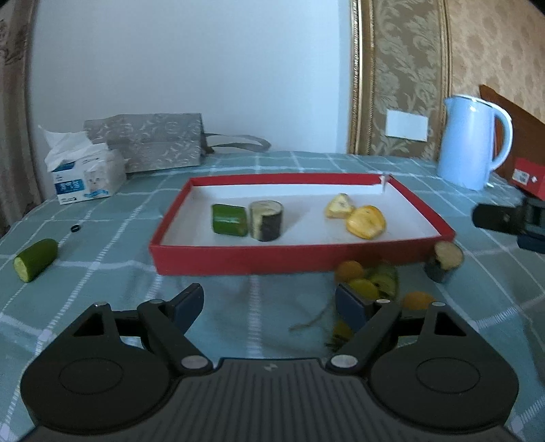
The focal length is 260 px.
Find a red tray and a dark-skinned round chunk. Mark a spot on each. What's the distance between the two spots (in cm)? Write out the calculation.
Red tray: pixel (238, 260), depth ≈ 22.0 cm
Dark-skinned round chunk: pixel (266, 220), depth ≈ 26.4 cm
Offset across the image ≈ 4.3 cm
Depth offset = 26.4 - 22.0 = 4.4 cm
Total distance = √(offset across the image² + depth offset²) = √(4.3² + 4.4²) = 6.2 cm
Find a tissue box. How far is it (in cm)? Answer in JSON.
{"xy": [87, 177], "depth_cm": 37.0}
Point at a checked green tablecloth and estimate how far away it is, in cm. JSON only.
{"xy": [112, 238], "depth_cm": 28.1}
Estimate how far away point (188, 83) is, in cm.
70.4
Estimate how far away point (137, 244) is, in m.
0.27
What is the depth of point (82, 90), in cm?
64.7
